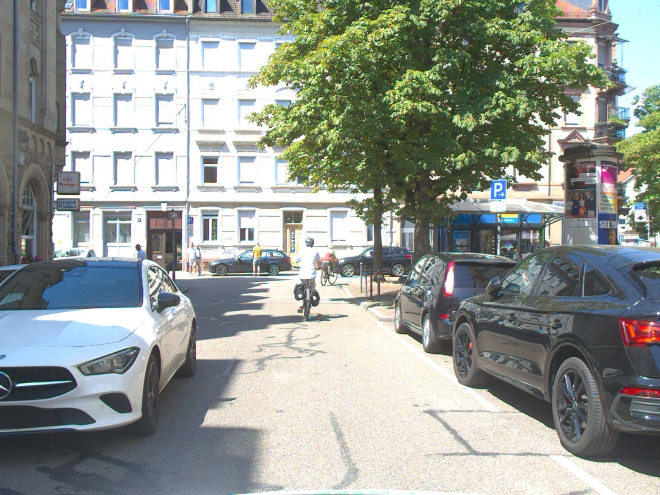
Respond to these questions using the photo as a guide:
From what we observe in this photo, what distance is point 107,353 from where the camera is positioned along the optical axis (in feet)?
16.2

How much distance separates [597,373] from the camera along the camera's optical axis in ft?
16.6

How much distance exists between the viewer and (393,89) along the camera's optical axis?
49.6 feet

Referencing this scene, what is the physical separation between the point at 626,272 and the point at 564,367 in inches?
38.7

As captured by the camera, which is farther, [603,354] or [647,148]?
[647,148]

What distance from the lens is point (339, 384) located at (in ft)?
25.6

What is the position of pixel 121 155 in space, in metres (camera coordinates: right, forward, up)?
(-13.42, 42.91, 5.65)

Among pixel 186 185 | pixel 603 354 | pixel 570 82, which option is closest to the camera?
pixel 603 354

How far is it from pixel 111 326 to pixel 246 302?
14744 millimetres

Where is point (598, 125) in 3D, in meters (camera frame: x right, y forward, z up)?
(17.94, 44.41, 7.77)

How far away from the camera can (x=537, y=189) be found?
146 feet

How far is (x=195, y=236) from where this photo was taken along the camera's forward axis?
43097 mm

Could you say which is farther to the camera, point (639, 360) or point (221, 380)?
point (221, 380)

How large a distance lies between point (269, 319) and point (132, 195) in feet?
98.5

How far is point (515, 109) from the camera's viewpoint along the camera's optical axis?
589 inches

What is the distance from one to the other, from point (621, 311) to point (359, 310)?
1326cm

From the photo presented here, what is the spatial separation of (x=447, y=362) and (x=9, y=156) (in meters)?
16.1

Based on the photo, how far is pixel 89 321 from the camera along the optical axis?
212 inches

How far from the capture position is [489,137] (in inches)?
628

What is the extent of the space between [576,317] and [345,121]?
1054 cm

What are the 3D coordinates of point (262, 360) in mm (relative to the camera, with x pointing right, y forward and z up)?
(-958, 9549, -1543)

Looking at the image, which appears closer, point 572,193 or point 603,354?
point 603,354

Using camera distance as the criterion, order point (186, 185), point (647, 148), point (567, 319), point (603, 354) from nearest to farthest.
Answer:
point (603, 354) < point (567, 319) < point (647, 148) < point (186, 185)
